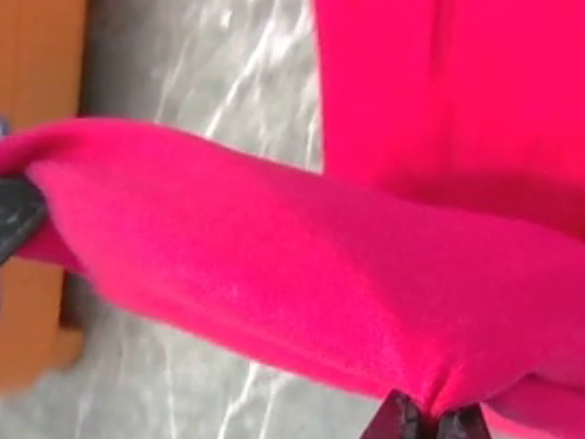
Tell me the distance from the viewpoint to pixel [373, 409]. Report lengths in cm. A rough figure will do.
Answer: roughly 40 cm
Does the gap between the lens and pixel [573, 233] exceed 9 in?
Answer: yep
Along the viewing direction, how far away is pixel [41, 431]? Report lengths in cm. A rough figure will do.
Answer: roughly 65 cm
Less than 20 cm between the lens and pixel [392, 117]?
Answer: nope
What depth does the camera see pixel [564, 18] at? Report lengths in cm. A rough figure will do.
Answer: roughly 31 cm
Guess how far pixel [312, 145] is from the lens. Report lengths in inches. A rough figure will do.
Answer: roughly 17 in
